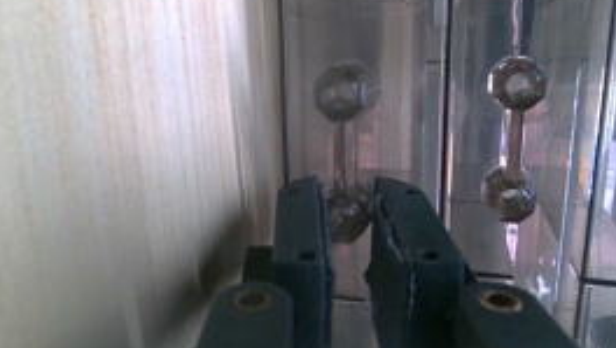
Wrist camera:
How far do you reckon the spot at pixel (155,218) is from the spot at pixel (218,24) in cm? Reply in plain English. roughly 3.7 centimeters
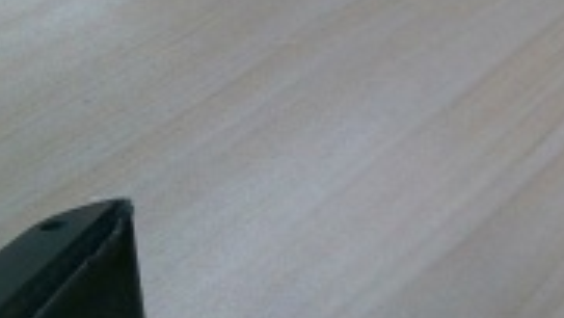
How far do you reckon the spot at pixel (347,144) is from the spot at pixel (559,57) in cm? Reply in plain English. roughly 6.5 centimeters
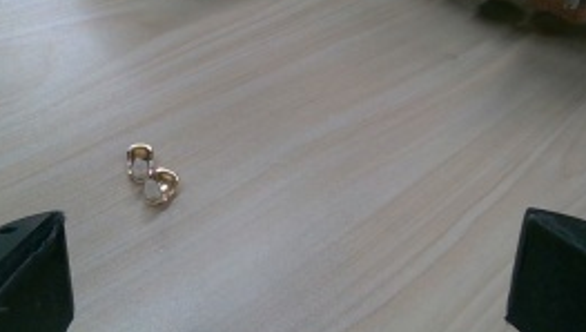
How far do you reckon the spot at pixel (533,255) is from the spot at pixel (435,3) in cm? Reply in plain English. roughly 23.7 centimeters
